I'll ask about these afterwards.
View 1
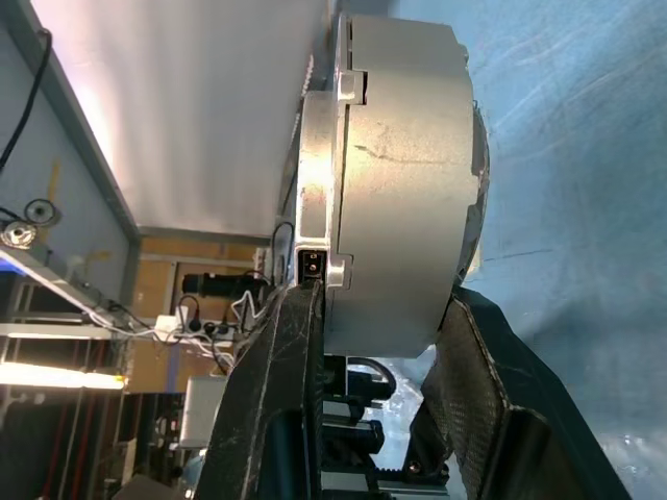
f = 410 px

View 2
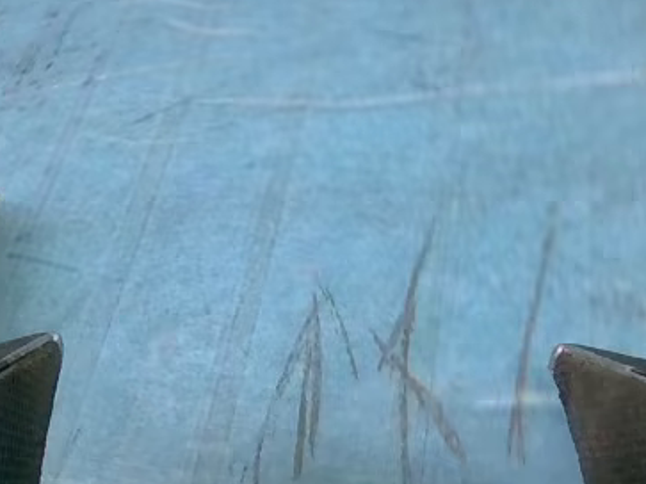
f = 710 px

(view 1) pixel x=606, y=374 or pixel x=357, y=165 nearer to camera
pixel x=357, y=165
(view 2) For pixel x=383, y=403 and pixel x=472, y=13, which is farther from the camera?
pixel x=472, y=13
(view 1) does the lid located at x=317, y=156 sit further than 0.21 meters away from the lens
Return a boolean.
false
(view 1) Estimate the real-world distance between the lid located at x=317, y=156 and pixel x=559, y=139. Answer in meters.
approximately 0.128 meters
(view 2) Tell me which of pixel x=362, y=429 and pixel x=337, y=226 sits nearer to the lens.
pixel x=362, y=429
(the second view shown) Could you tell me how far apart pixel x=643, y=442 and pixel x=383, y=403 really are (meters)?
approximately 0.050 meters
